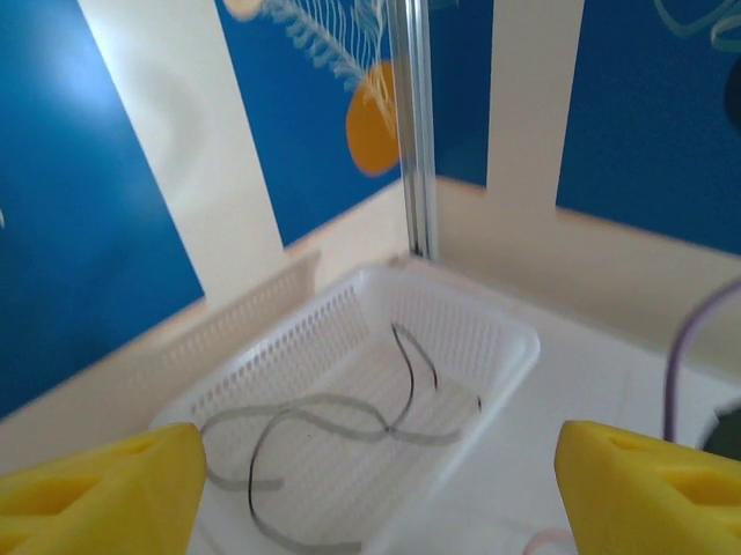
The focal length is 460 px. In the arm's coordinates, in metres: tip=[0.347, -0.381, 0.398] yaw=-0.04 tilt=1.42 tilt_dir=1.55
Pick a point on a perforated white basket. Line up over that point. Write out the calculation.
Perforated white basket: at (345, 490)
Going straight down, the gripper lands: below the image
Error right in the image ≈ -0.073 m
Error up in the image ≈ 0.204 m
Image right, in the arm's axes = (cos(yaw), sin(yaw)) = (cos(-0.04), sin(-0.04)) = (0.999, -0.040)
Image up, in the arm's axes = (-sin(yaw), cos(yaw)) = (0.040, 0.999)
Move = error right · image right + error up · image up = -0.073 · (0.999, -0.040) + 0.204 · (0.040, 0.999) = (-0.065, 0.207) m
New position = tip + move = (0.347, -0.381) + (-0.065, 0.207) = (0.282, -0.174) m
Distance to move = √((-0.065)² + 0.207²) = 0.217 m
Lined up to begin with (within 0.02 m)? 0.217 ≥ 0.02, so no
